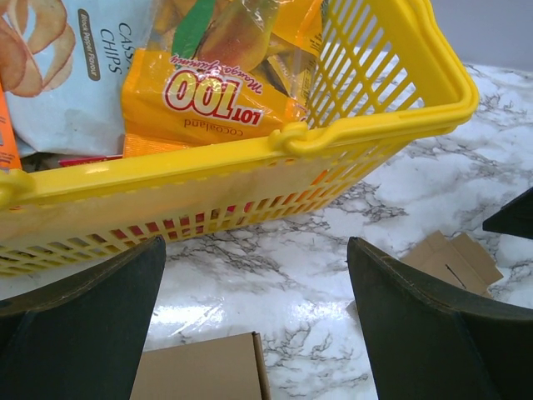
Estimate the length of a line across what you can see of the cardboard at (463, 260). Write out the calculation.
Actual size ≈ 11.2 cm
Endpoints: (421, 242), (500, 277)
Size in the image = √((500 − 421)² + (277 − 242)²) = 86 px
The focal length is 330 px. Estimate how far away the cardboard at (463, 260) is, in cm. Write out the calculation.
Distance = focal length × actual size / size in the image = 330 × 11.2 / 86 = 43.0 cm
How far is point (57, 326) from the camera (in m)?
0.07
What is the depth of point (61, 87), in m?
0.24
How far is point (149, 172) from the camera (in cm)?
16.8
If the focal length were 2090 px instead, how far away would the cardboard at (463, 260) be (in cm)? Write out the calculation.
Distance = focal length × actual size / size in the image = 2090 × 11.2 / 86 = 272.2 cm
